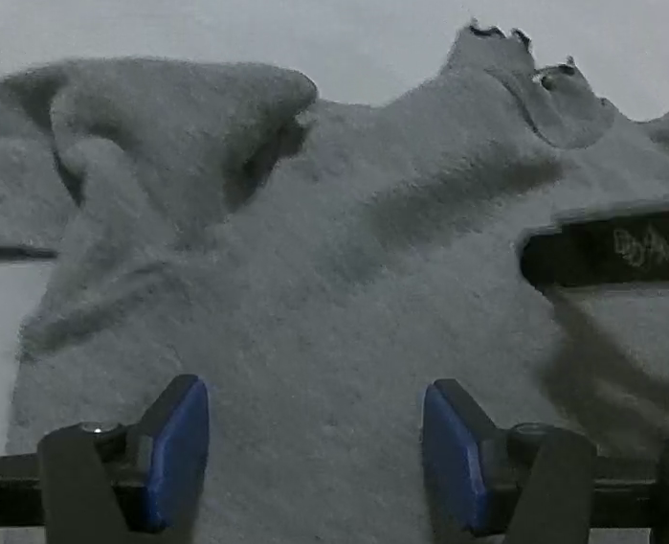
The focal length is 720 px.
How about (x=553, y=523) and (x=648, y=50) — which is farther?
(x=648, y=50)

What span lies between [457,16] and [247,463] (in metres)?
0.388

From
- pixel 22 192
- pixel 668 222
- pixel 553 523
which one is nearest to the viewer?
pixel 553 523

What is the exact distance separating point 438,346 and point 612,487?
0.373 ft

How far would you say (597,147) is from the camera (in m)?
0.336

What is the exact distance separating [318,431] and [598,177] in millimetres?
201

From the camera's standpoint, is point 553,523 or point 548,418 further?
point 548,418

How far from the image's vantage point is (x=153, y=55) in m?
0.329

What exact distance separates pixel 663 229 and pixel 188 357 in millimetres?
122

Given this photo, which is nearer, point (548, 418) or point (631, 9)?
point (548, 418)

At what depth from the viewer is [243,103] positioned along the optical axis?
22.6cm

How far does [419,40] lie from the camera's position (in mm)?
409

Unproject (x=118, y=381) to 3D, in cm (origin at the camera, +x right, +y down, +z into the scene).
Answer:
(-5.2, 2.7, 16.4)

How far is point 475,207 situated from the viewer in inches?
10.25

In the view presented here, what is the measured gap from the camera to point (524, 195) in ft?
0.921

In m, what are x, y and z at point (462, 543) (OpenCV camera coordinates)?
(0.030, 0.063, 0.155)

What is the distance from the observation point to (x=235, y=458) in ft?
0.532

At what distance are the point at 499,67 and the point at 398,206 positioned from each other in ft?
0.306

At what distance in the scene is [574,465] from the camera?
93 mm

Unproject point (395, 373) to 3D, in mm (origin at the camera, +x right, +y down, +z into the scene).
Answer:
(17, 28, 194)

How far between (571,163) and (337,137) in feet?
0.402

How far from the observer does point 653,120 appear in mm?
391

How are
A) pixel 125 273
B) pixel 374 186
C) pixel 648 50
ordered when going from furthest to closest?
1. pixel 648 50
2. pixel 374 186
3. pixel 125 273
